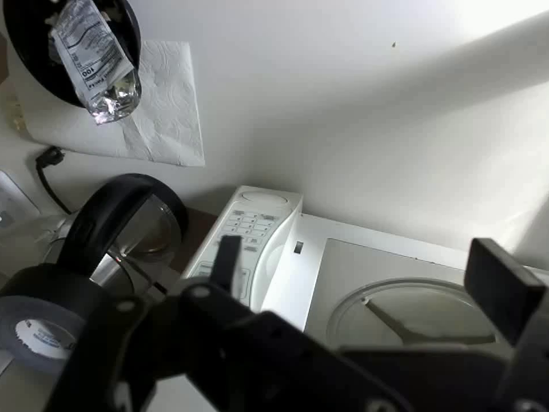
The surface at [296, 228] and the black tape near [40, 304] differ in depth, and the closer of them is the black tape near [40, 304].
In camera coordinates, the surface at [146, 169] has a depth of 67.5 centimetres.
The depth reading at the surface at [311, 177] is 60.8 centimetres.
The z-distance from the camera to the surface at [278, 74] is 53.6 centimetres.
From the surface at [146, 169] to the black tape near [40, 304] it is 27.6 centimetres.
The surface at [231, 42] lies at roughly 52.9 centimetres from the camera.
